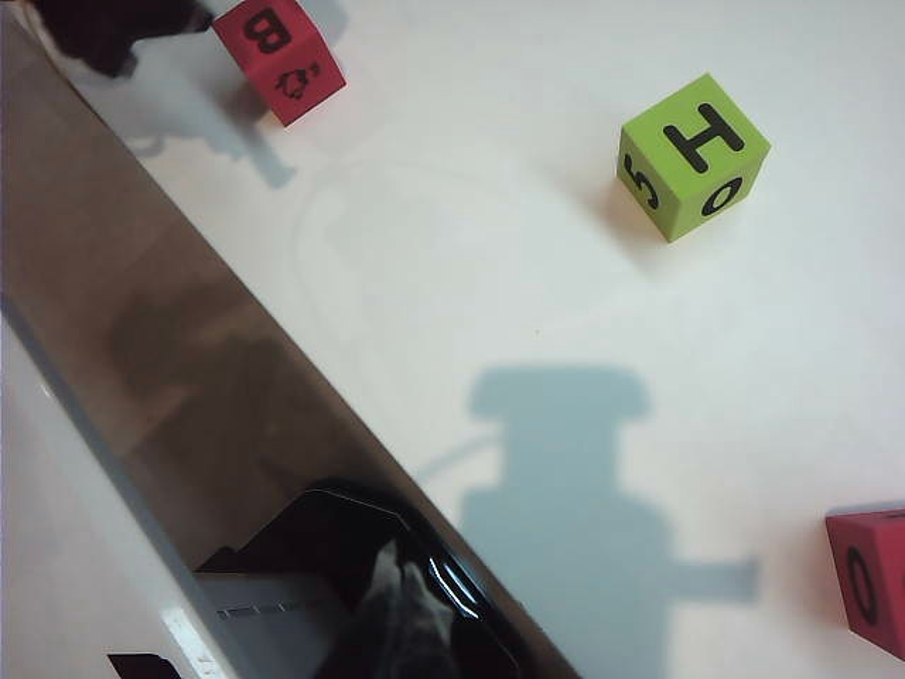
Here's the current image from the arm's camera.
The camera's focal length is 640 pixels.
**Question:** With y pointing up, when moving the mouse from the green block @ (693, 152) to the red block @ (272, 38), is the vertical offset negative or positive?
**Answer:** Positive

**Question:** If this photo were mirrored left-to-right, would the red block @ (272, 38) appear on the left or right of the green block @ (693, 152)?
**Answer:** Right

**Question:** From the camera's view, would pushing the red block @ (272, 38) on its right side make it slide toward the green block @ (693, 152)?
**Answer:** No

